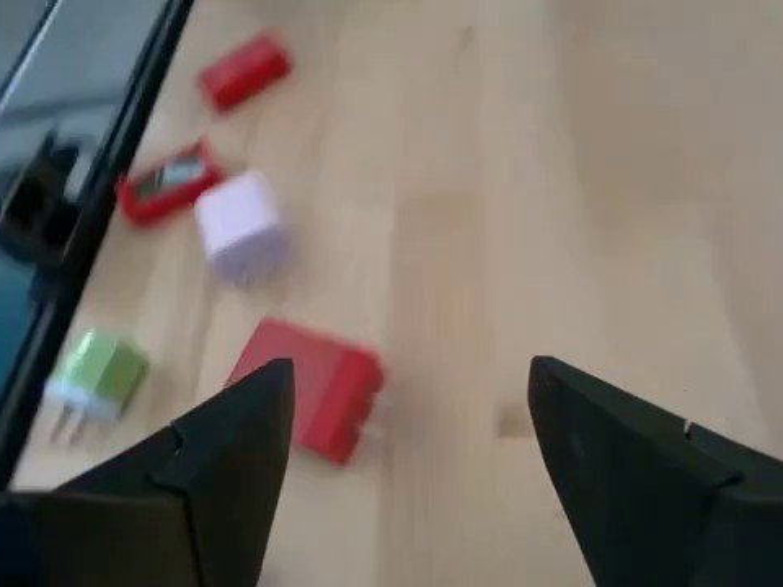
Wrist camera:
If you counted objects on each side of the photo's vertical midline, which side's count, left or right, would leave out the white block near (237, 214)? right
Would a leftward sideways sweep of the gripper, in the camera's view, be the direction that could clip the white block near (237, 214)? yes
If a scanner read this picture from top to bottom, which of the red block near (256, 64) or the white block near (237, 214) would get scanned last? the white block
